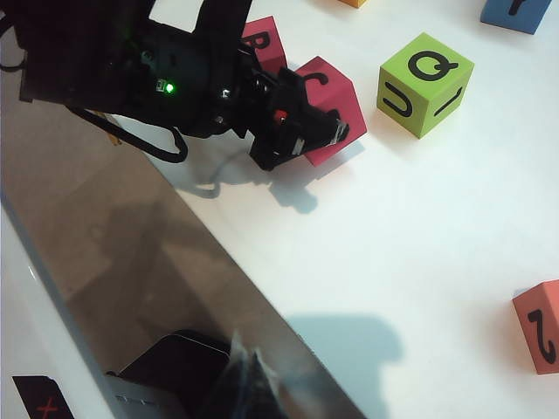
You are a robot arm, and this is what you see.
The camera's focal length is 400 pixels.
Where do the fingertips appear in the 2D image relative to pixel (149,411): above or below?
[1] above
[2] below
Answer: 1
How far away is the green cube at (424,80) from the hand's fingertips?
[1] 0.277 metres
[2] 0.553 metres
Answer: 1
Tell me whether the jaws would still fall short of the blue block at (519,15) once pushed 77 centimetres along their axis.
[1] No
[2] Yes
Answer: 1
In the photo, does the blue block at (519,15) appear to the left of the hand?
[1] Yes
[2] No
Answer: 2
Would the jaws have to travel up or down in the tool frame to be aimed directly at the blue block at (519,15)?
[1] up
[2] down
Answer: 1
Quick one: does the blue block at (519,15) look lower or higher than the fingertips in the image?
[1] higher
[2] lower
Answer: 1
